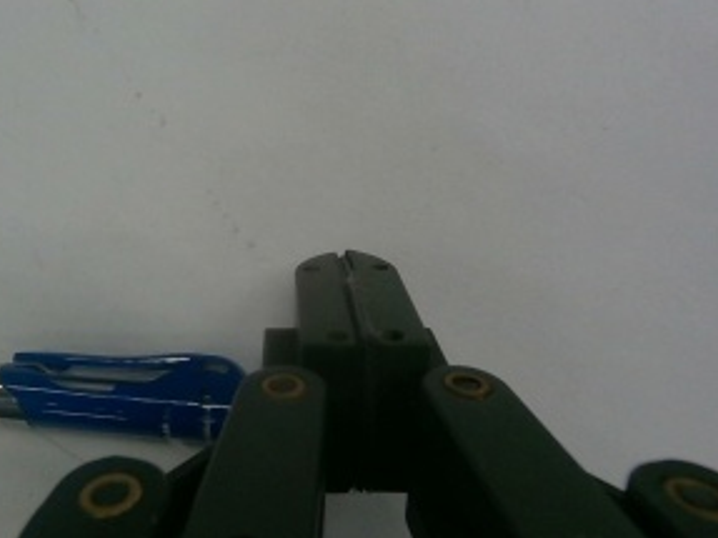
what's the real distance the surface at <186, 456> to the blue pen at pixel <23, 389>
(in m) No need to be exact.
0.03 metres
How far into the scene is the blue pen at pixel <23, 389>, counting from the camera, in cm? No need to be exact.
10 centimetres
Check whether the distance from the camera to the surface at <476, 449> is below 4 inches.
yes
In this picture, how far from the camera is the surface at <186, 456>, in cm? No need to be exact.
10 centimetres
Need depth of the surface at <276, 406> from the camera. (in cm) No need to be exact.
7 centimetres
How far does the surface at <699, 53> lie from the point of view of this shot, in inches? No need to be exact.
5 inches
